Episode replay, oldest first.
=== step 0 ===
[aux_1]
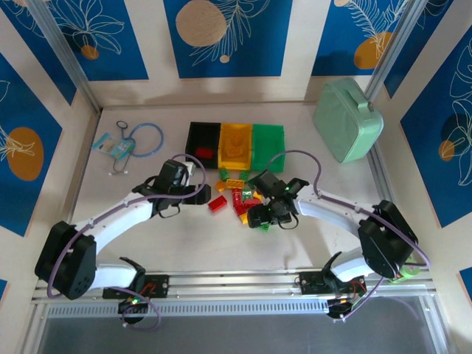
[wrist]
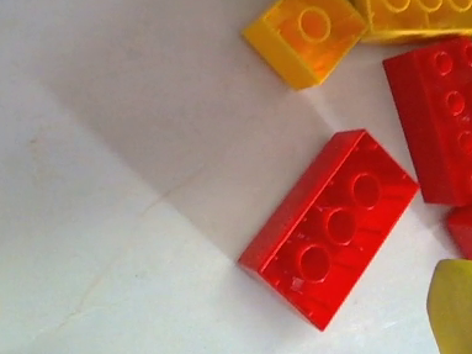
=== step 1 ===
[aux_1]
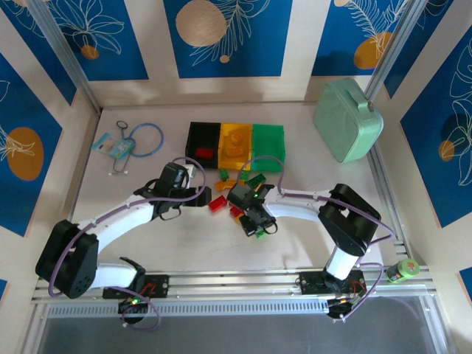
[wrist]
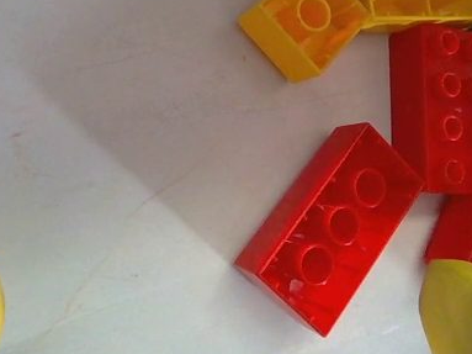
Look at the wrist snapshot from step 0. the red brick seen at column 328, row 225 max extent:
6 centimeters
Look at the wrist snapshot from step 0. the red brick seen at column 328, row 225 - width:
4 centimeters
